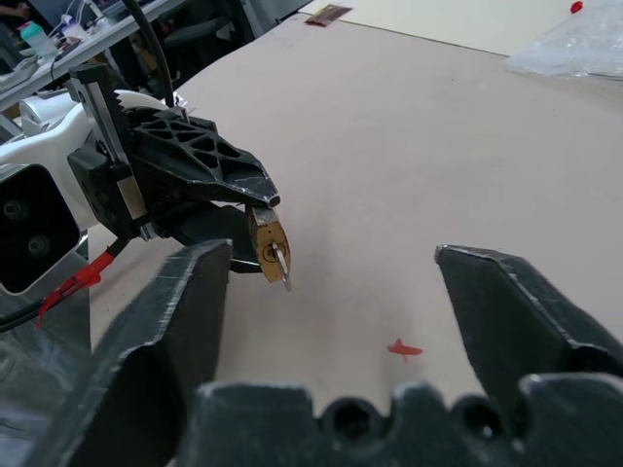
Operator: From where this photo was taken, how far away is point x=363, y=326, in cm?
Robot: 19.5cm
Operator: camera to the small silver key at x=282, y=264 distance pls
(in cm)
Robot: 13.3cm
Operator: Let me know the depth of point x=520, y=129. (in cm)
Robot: 24.6cm
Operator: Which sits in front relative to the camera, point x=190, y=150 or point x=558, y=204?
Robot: Point x=190, y=150
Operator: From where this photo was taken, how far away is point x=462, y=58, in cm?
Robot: 33.5cm
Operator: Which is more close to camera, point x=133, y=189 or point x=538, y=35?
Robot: Point x=133, y=189
